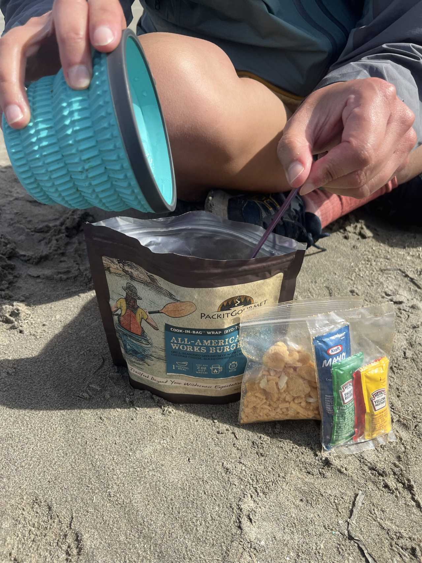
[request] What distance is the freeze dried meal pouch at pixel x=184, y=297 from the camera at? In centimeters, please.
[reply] 53.6
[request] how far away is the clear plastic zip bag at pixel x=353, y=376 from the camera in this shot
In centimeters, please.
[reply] 53.5
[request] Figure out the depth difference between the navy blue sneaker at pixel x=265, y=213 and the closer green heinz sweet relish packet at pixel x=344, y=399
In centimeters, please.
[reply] 17.9
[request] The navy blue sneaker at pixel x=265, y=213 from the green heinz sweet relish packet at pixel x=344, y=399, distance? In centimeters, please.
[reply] 25.3
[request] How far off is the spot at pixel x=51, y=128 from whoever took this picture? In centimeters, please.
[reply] 46.1
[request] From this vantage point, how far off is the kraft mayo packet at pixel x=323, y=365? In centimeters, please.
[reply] 52.9
